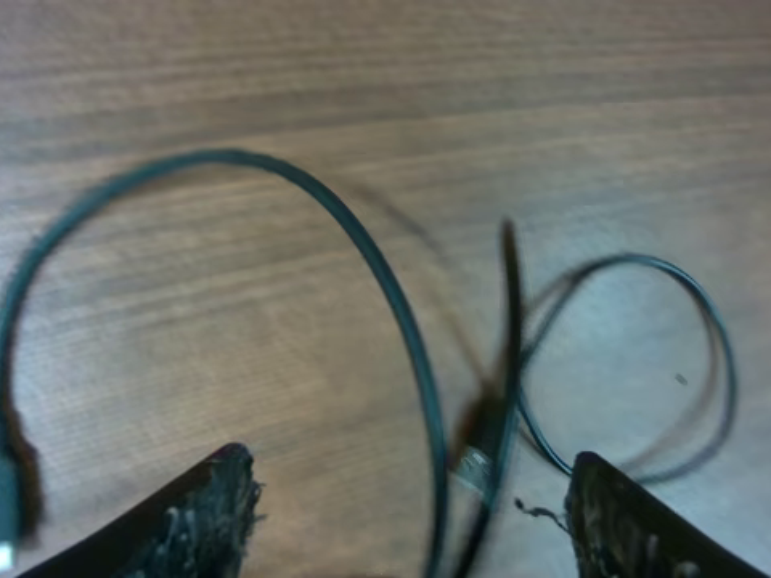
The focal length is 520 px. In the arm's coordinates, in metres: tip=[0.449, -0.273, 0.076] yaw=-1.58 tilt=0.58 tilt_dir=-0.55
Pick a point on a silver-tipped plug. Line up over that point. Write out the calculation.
Silver-tipped plug: at (477, 463)
Where the gripper would land: (335, 398)
Error right in the image ≈ 0.053 m
Error up in the image ≈ -0.027 m
Image right, in the arm's axes = (cos(yaw), sin(yaw)) = (cos(-1.58), sin(-1.58)) = (-0.009, -1.000)
Image up, in the arm's axes = (-sin(yaw), cos(yaw)) = (1.000, -0.009)
Move = error right · image right + error up · image up = 0.053 · (-0.009, -1.000) + (-0.027) · (1.000, -0.009) = (-0.027, -0.053) m
Target = tip + move = (0.449, -0.273) + (-0.027, -0.053) = (0.422, -0.326) m
Length of the move = √((-0.027)² + (-0.053)²) = 0.059 m
Lined up before the move (within 0.02 m)? 0.059 ≥ 0.02, so no
